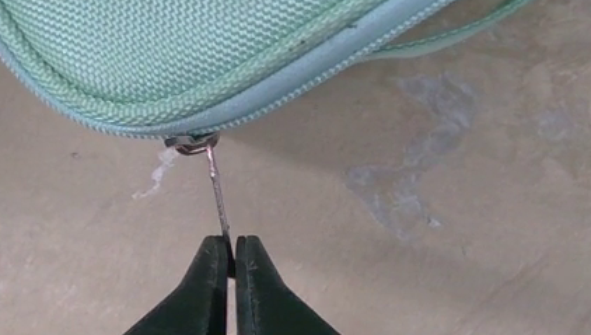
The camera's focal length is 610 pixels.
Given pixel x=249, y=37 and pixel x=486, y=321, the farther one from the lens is pixel x=486, y=321.
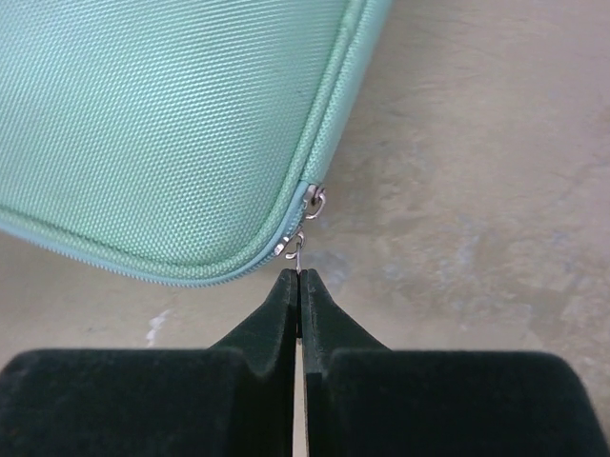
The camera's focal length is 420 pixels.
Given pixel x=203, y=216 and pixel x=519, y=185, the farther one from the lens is pixel x=519, y=185.
